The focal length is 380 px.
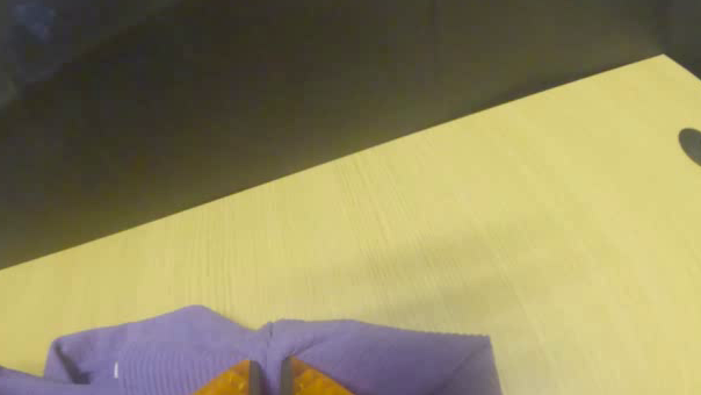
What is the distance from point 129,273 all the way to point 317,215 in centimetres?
18.3

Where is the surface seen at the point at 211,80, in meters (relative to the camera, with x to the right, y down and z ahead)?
(-0.095, -0.095, 0.239)

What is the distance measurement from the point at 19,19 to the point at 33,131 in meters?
0.115

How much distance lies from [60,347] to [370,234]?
262 mm

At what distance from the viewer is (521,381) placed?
0.548 feet

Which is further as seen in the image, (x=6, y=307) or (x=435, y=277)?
(x=6, y=307)

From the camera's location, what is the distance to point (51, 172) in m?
0.256

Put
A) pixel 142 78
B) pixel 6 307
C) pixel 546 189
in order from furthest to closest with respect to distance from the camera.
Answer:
pixel 6 307 > pixel 546 189 > pixel 142 78

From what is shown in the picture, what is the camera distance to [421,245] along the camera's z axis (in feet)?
0.814

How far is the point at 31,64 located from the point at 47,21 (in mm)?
42

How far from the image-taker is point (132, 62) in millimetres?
208

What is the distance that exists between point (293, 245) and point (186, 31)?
0.189 metres

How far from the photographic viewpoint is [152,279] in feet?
0.911

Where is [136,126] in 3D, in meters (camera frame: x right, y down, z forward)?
(-0.164, -0.064, 0.249)

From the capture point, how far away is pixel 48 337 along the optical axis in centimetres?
24.7

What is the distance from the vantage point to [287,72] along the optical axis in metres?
0.252

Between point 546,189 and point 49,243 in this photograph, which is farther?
point 49,243

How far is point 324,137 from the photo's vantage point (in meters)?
0.309

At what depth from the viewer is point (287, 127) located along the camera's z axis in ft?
0.953

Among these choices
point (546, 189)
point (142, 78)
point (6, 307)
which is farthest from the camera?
point (6, 307)

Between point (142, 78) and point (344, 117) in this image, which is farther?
point (344, 117)

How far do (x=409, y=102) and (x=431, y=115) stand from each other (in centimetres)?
3.0

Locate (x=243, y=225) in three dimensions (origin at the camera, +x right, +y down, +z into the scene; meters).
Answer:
(-0.089, 0.027, 0.299)
